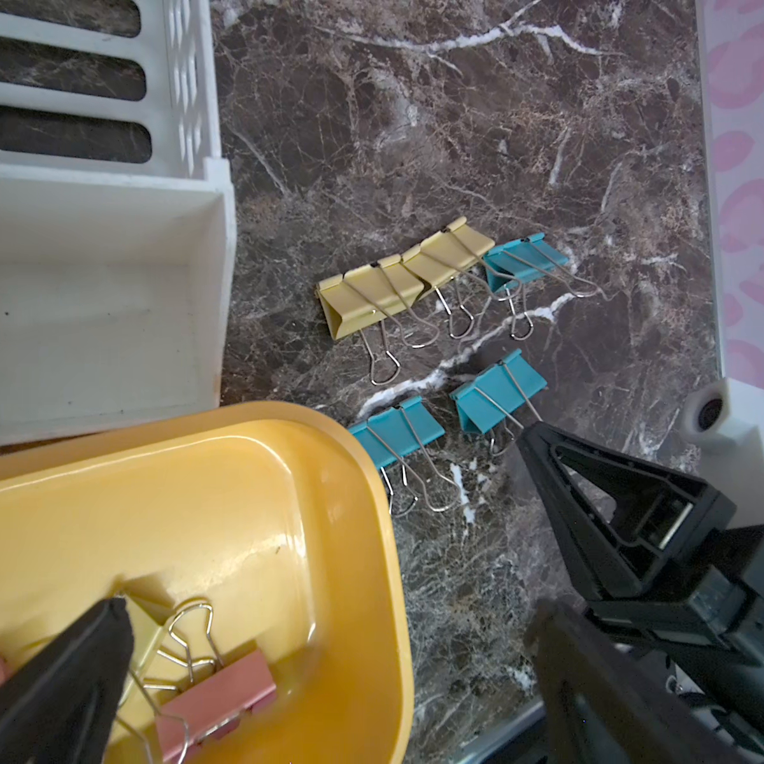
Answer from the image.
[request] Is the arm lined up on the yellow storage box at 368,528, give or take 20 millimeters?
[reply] No.
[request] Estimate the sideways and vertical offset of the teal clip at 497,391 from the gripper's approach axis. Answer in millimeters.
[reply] The alignment correction needed for the teal clip at 497,391 in the gripper's own frame is 101 millimeters to the right and 33 millimeters down.
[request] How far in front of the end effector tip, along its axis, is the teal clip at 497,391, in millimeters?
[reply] 164 millimeters.
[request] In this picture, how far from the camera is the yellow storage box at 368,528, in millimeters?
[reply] 168 millimeters from the camera.
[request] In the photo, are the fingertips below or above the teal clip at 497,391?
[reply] The fingertips appear below the teal clip at 497,391 in the photo.
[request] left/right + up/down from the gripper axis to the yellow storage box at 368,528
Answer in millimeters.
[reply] It's 15 millimeters to the right and 36 millimeters down.
